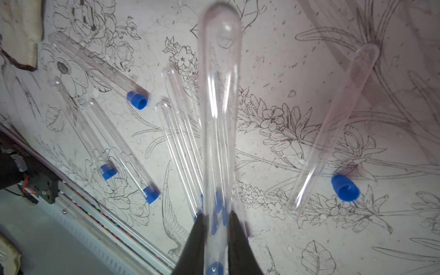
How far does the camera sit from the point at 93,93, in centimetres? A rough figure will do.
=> 22 centimetres
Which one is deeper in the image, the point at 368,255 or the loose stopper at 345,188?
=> the point at 368,255
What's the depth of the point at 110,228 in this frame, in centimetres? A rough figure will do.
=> 29 centimetres
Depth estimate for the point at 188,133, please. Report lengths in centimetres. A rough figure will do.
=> 18 centimetres
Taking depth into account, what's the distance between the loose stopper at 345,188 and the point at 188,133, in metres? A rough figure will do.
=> 0.15 metres
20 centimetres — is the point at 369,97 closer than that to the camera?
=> yes
